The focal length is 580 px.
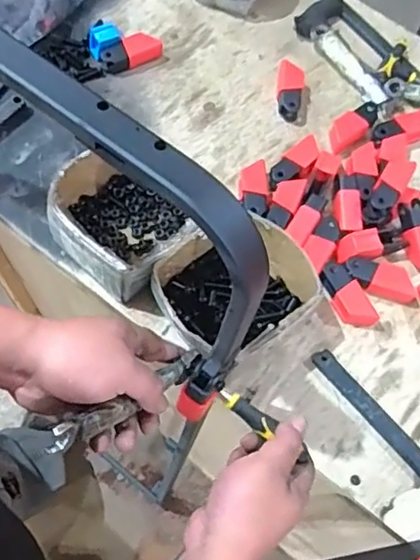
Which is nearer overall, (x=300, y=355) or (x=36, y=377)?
(x=36, y=377)

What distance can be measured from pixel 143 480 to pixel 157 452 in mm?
70

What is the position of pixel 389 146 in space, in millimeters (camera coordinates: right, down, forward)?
(242, -180, 802)

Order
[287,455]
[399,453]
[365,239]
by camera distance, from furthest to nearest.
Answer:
[365,239] → [399,453] → [287,455]

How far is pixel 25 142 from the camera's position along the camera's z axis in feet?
2.528

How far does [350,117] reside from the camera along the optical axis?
82.1 cm

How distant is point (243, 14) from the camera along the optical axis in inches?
35.39

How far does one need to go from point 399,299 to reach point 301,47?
415 mm

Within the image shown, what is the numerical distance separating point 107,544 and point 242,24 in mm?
1082

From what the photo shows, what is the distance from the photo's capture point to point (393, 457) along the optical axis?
0.650 m

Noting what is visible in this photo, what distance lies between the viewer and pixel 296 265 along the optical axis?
0.671 metres

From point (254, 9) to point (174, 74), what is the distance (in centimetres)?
17.6

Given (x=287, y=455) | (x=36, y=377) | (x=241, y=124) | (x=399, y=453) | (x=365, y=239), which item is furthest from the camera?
(x=241, y=124)

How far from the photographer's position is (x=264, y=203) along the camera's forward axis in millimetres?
750

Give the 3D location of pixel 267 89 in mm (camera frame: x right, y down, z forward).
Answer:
(82, -274, 850)

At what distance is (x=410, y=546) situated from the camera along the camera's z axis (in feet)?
1.953

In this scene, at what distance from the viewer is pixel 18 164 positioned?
759 mm

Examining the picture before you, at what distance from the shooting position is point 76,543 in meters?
1.267

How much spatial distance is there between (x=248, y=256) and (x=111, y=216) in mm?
356

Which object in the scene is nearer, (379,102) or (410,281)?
(410,281)

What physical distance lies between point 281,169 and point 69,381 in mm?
466

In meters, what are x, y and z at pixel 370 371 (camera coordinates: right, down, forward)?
(0.187, 0.108, 0.686)

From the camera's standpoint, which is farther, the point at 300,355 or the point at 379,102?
the point at 379,102
